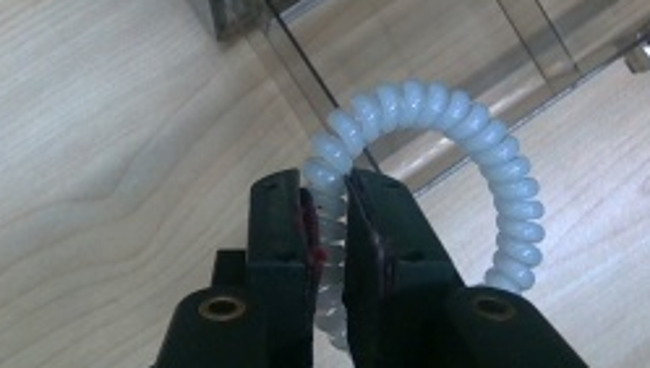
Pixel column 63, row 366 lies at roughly eight inches from the camera.
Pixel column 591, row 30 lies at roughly nine inches from the camera.
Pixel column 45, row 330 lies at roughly eight inches from the camera.
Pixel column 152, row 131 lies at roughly eight inches from the camera.
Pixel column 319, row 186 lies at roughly four inches from the camera.
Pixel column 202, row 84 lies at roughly nine inches from the camera.
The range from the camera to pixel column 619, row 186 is nine inches.
